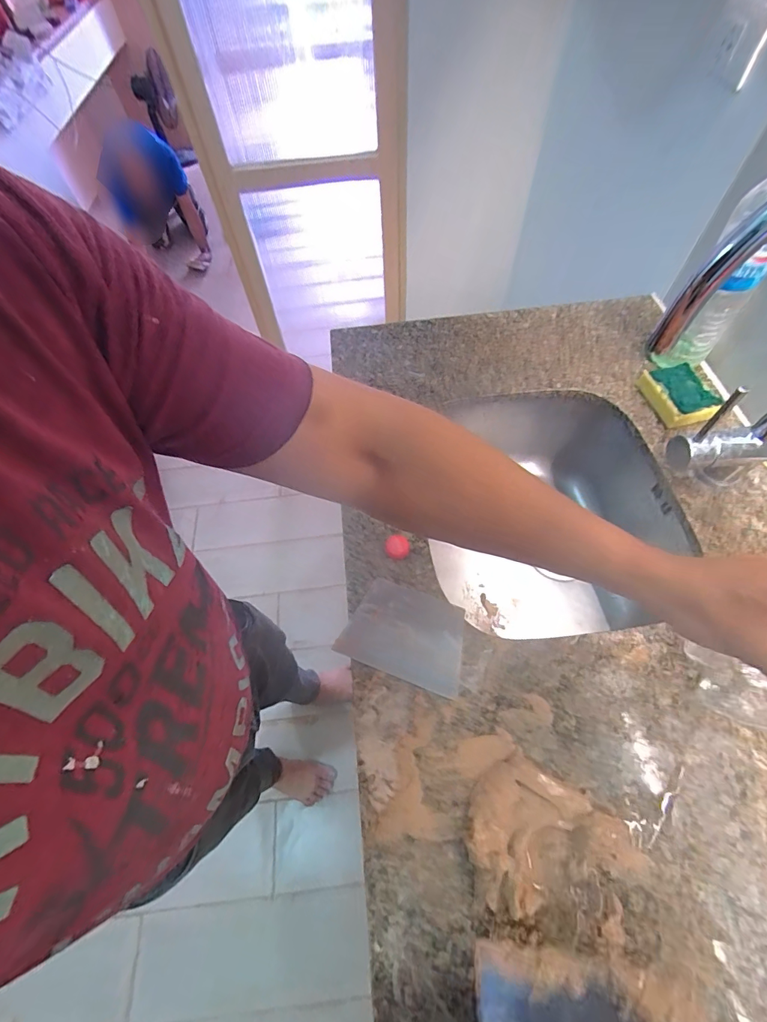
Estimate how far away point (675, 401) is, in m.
0.577
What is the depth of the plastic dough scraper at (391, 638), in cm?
46.9
